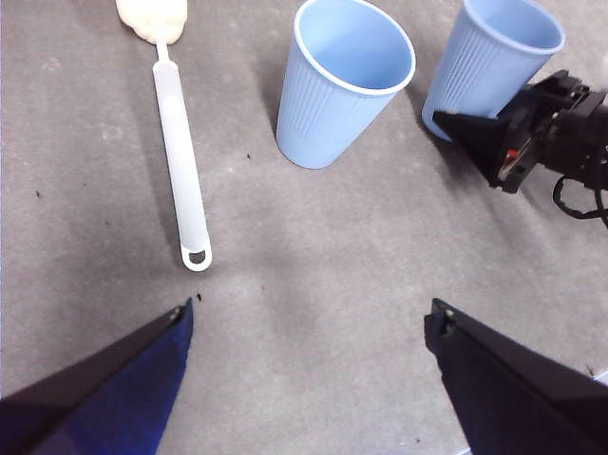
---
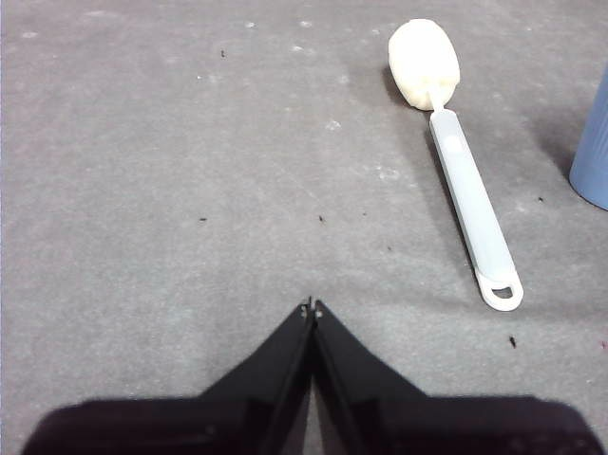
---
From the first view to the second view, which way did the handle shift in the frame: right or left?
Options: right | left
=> right
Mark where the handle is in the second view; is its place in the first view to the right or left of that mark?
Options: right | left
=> left
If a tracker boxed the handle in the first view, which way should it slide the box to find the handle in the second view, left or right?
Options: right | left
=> right
